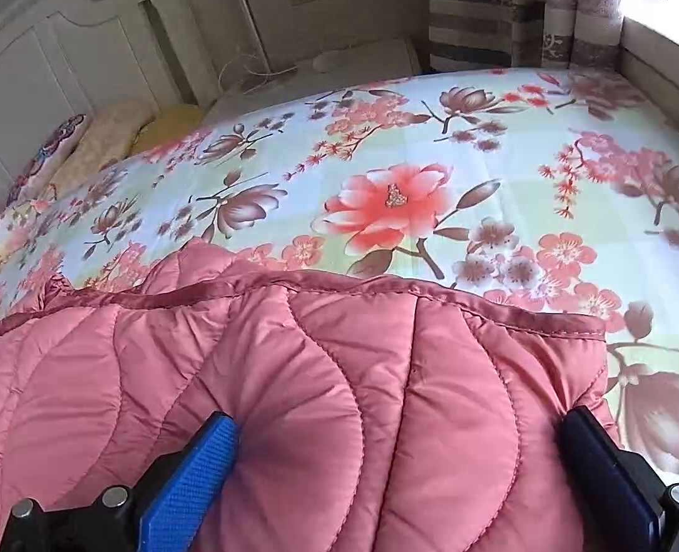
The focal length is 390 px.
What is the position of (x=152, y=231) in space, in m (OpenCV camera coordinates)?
(-0.158, -0.039, 0.301)

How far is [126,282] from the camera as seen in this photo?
268 millimetres

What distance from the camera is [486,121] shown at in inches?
10.54

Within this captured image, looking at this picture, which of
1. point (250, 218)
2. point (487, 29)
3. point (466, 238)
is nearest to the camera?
point (466, 238)

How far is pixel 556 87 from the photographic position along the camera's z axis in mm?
282

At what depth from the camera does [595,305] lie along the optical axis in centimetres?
13.9

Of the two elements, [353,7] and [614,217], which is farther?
[353,7]

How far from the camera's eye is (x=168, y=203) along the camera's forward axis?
324 mm

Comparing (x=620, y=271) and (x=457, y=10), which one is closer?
(x=620, y=271)

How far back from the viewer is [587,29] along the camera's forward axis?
0.870 ft

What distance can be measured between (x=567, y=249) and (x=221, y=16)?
3.624ft

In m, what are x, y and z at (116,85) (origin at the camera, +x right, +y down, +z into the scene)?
(-0.750, -0.627, 1.018)

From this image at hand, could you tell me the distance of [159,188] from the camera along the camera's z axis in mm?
351

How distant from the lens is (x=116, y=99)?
41.54 inches

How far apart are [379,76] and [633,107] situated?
0.659 metres

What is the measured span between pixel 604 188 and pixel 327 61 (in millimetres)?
933

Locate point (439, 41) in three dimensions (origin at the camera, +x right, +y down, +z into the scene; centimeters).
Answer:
(18.1, -48.0, 67.1)

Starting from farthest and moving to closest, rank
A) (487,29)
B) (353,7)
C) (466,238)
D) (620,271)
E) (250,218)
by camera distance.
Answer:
(353,7), (487,29), (250,218), (466,238), (620,271)

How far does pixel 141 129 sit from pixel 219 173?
0.961m

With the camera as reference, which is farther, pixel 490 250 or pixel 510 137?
pixel 510 137

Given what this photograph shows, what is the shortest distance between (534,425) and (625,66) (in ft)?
1.210

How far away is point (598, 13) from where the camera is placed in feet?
0.796

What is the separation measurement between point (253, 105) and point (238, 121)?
1.823ft
